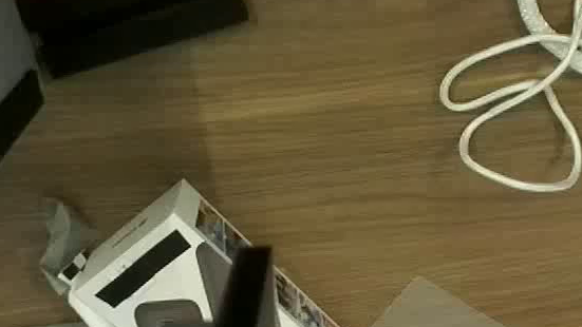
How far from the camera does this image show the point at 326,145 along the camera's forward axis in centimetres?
63.7

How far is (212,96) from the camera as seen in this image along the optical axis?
61.9cm

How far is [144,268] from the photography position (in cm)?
62.1

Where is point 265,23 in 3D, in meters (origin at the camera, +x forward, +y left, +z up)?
(0.591, 0.019, 0.106)

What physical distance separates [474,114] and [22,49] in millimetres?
349

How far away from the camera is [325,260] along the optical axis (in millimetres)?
689

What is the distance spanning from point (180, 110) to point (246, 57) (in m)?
0.071

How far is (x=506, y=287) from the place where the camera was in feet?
2.295

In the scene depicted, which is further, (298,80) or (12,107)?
(298,80)

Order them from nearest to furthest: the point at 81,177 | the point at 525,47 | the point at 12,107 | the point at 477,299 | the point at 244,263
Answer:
the point at 244,263 → the point at 12,107 → the point at 525,47 → the point at 81,177 → the point at 477,299

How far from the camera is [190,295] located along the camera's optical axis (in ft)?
2.082

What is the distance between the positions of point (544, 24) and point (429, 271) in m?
0.243

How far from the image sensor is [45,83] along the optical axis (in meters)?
0.615

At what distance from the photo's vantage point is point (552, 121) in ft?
2.043

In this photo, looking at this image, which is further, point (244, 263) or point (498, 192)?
point (498, 192)

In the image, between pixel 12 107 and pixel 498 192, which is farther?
pixel 498 192

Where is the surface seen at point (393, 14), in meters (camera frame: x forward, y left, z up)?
(0.585, -0.078, 0.114)

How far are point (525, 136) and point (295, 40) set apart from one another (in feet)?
0.677

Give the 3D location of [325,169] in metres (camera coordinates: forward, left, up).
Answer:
(0.647, -0.030, -0.005)

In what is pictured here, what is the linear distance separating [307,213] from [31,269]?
24.8 centimetres

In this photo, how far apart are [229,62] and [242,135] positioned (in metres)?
0.063

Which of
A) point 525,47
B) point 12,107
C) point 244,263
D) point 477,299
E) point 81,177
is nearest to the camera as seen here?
point 244,263

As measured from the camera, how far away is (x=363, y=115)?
62.4 cm
